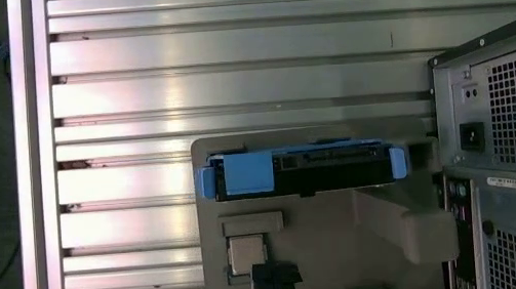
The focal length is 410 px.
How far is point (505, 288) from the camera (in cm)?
29.2
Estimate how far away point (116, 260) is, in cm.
37.3
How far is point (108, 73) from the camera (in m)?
0.382
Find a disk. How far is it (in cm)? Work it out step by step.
Location: (309, 168)
Endpoints: (198, 181), (407, 159)
Size in pixels = √((407 − 198)² + (181 − 159)²) = 210 px
Real size ≈ 11.2 cm
Distance from the camera = focal length × real size / size in pixels = 410 × 11.2 / 210 = 21.9 cm
